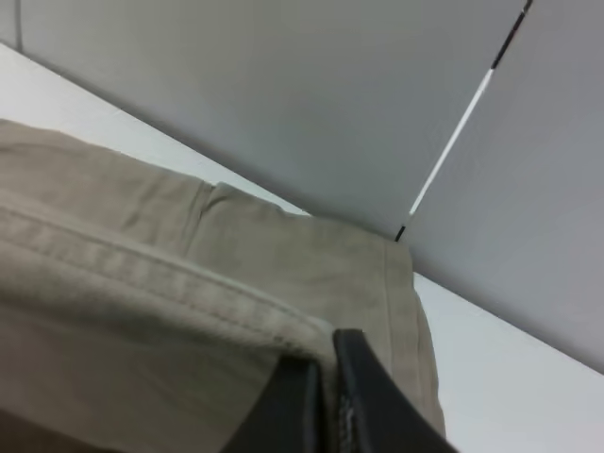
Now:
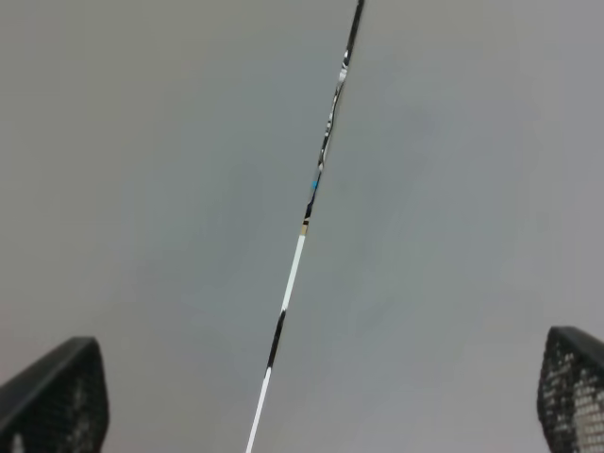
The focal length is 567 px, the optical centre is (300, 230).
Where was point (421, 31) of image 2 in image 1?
out of view
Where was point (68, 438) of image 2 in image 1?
on the gripper
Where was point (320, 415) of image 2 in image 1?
[511, 117]
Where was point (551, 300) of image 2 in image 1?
out of view
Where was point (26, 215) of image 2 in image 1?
out of view
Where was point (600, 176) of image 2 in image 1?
out of view
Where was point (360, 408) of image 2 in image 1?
[550, 116]
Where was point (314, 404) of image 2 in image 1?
[509, 106]
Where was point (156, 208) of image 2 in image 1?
out of view
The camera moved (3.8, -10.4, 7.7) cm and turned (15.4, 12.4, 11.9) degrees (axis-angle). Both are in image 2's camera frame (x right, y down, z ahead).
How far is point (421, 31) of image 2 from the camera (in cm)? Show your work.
In image 1: out of view, so can't triangulate
Estimated depth ~ 31.7 cm
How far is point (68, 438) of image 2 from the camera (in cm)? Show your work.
In image 1: it moves with the camera, so can't triangulate
Estimated depth ~ 10.2 cm
